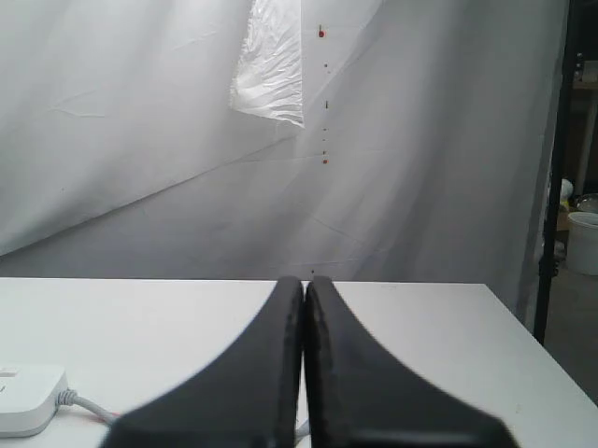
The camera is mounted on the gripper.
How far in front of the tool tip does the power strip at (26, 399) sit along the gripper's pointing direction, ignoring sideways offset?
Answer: 21.4 centimeters
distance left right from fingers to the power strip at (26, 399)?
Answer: 23.0 centimeters to the left
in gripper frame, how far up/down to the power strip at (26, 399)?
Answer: 21.9 centimeters down
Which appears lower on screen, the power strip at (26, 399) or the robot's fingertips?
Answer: the power strip at (26, 399)
